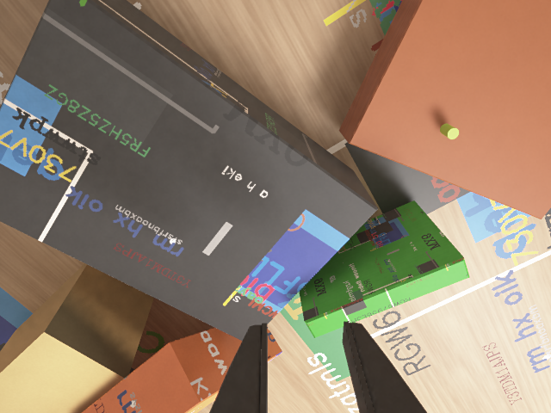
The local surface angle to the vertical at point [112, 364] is 0°.
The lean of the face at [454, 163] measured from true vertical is 90°.
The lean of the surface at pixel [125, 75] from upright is 90°.
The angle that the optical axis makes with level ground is 63°.
